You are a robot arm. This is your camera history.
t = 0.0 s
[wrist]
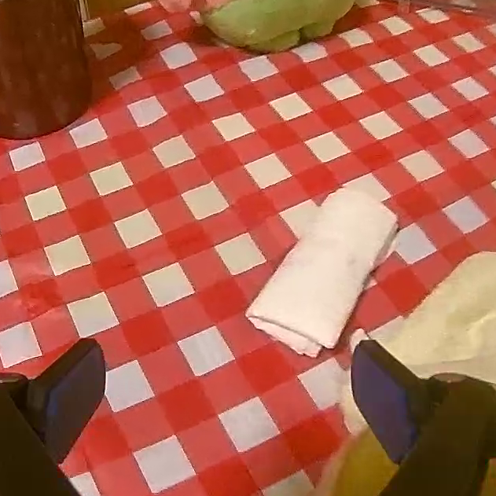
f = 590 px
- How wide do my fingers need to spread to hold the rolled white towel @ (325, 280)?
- 5 centimetres
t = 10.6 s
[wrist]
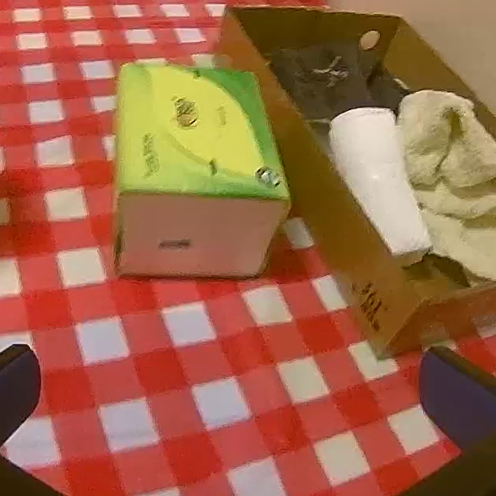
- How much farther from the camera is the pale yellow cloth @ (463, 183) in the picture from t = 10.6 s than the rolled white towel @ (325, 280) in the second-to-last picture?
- 6 centimetres
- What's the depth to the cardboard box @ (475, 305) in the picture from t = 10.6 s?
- 36 centimetres
